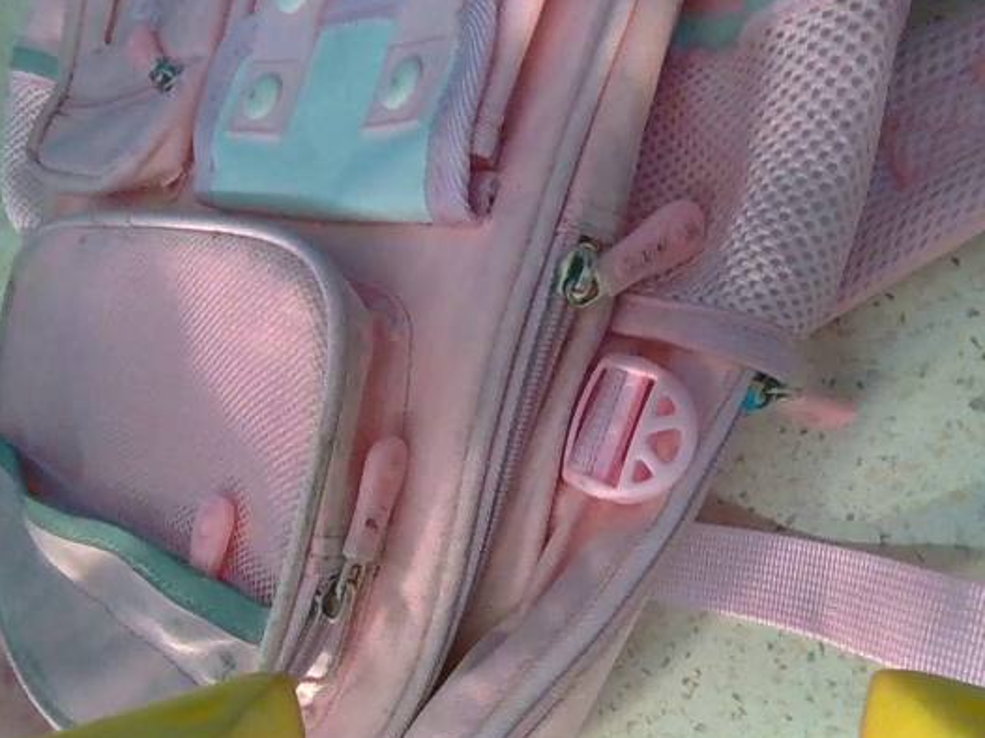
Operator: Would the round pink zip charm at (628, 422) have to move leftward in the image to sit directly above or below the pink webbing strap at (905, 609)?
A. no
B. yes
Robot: A
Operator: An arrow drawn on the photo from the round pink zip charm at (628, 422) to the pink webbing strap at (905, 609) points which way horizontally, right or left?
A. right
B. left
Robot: A
